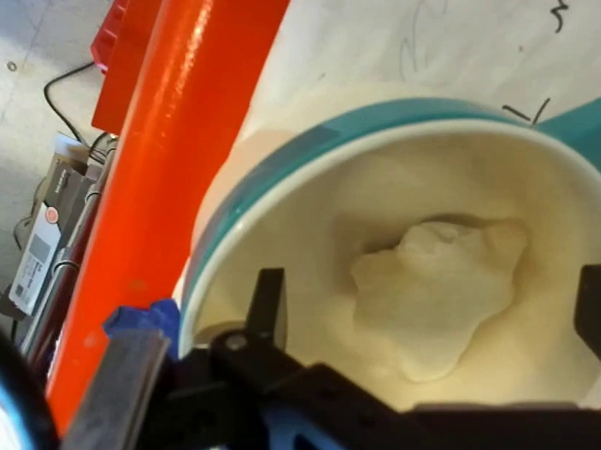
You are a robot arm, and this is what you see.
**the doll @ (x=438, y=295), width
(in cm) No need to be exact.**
6 centimeters

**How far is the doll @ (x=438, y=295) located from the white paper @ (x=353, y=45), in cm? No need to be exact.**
9 centimeters

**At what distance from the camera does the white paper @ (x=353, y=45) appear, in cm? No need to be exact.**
16 centimeters

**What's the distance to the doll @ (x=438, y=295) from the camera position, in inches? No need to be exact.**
7 inches

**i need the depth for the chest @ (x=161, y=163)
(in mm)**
176 millimeters

